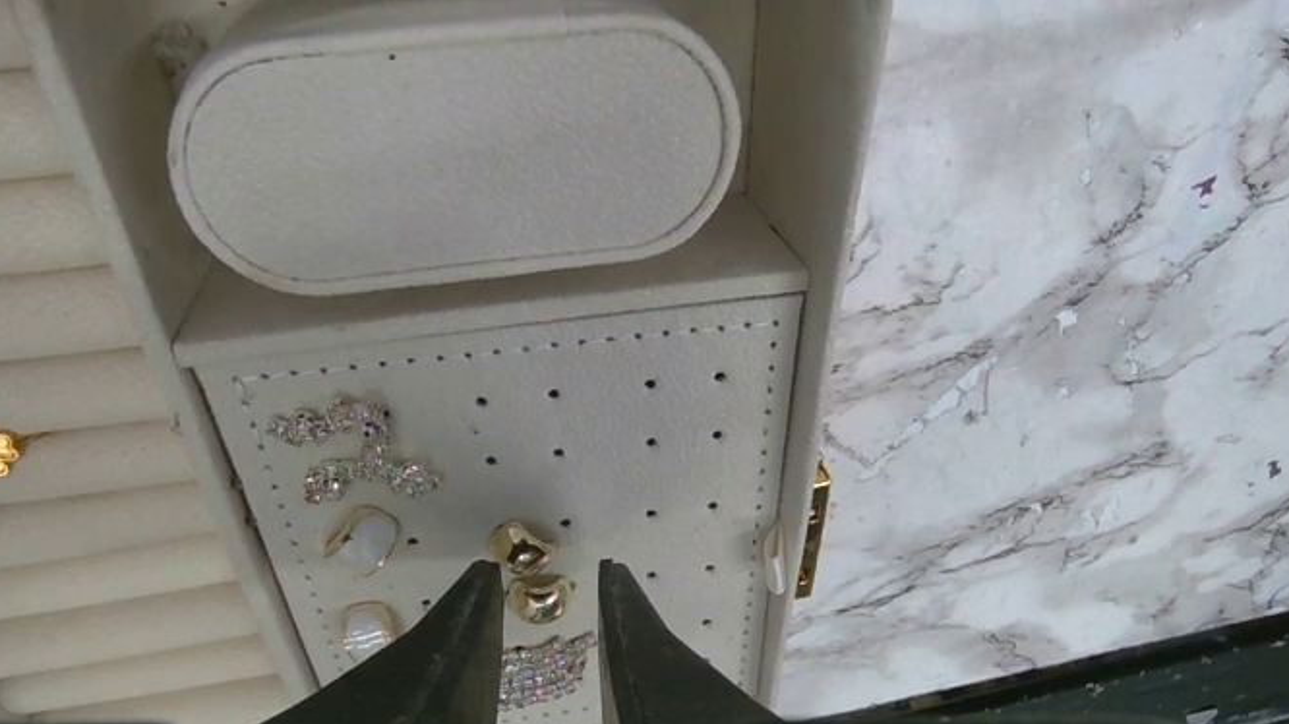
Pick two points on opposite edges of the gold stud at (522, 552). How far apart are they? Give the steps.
Physical size ≈ 1.2 cm
Endpoints: (492, 532), (544, 566)
Size in pixels = √((544 − 492)² + (566 − 532)²) = 62 px
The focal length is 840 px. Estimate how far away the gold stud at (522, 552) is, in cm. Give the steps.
Depth = focal length × physical size ÷ size in pixels = 840 × 1.2 ÷ 62 = 16.3 cm
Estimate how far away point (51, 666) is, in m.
0.166
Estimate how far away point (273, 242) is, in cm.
10.7
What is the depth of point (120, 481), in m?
0.144
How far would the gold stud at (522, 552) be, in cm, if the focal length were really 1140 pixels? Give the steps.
Depth = focal length × physical size ÷ size in pixels = 1140 × 1.2 ÷ 62 = 22.1 cm
